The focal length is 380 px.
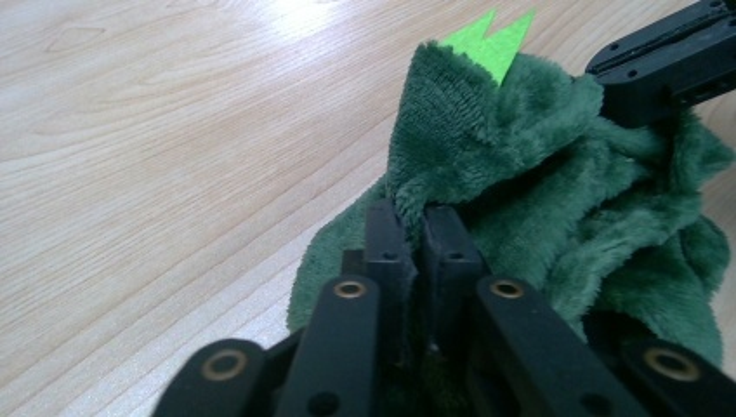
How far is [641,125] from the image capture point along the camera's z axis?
13.3cm

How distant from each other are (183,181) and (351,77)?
0.351 ft

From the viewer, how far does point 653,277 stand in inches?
3.91

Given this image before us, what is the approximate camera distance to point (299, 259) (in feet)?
0.55

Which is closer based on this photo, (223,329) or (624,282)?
(624,282)

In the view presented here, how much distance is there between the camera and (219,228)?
17.0cm

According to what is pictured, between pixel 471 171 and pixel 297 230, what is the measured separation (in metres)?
0.10

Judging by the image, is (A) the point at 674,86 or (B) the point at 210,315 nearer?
(A) the point at 674,86

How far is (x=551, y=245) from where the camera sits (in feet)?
0.29

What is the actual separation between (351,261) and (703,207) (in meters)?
0.21

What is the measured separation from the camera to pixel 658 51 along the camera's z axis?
0.11 m

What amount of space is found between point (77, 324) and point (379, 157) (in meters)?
0.15

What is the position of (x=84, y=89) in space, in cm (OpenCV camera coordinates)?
(-15.0, -6.3, 19.8)

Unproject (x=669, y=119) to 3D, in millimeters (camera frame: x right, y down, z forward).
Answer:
(110, -33, 137)

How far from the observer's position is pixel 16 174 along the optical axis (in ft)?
0.57

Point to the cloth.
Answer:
(523, 174)

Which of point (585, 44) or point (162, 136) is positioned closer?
point (162, 136)

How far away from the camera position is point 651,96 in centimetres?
11.5
